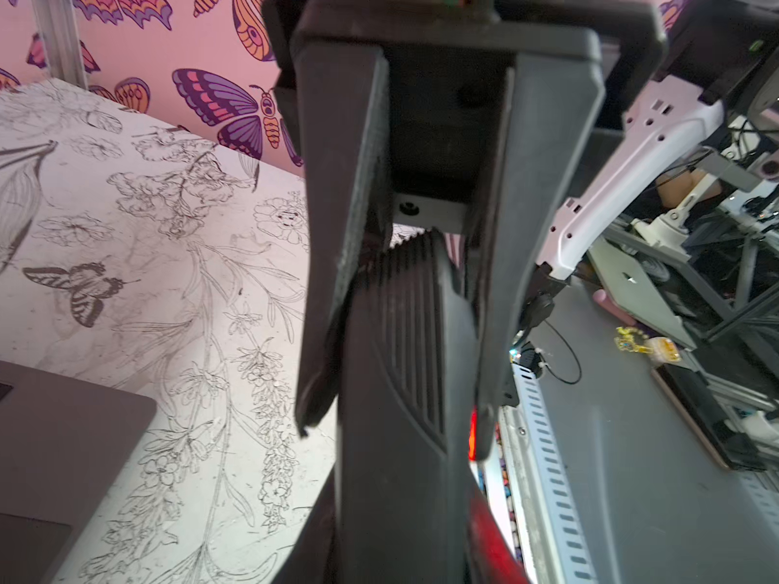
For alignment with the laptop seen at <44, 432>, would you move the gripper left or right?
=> Left, no doubt.
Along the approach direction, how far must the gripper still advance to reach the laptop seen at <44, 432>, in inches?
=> That'd be 4 inches.
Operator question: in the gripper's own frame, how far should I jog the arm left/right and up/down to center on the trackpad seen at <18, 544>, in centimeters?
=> It's 23 centimeters to the left and 13 centimeters down.
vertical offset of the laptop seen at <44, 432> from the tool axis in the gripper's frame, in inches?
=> The TCP, moving up or down in the gripper's frame to center on the laptop seen at <44, 432>, needs to go 4 inches down.
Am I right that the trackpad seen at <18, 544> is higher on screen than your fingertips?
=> No.
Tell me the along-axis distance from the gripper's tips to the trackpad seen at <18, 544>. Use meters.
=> It's 0.05 meters.
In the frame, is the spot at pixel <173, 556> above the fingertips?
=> No.
